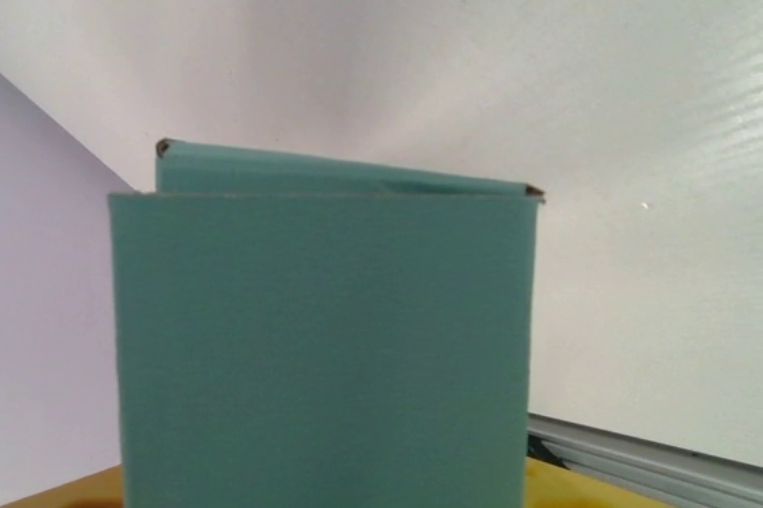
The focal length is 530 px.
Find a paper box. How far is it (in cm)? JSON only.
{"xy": [324, 381], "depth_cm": 5.5}
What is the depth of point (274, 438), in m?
0.054
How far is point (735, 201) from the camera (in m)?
0.153
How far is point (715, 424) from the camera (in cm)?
25.5
